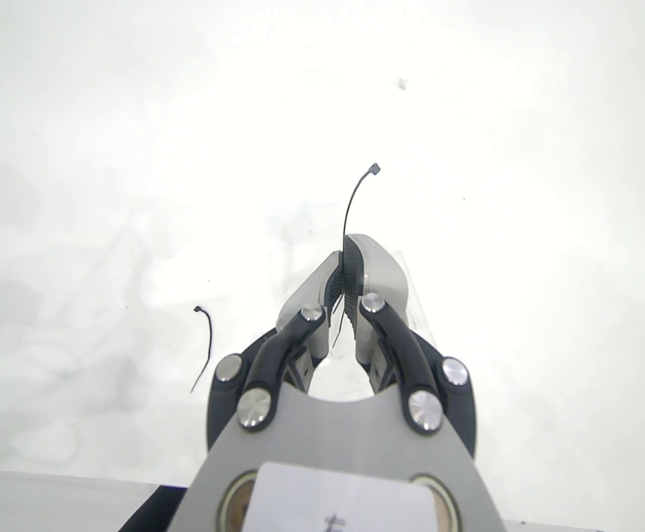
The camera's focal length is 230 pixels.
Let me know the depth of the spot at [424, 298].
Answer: Approx. 20.5 cm.
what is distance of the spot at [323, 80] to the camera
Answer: Approx. 17.7 cm.
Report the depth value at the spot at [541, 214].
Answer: Approx. 19.5 cm.
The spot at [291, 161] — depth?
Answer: Approx. 18.6 cm.
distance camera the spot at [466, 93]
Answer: Approx. 18.0 cm.
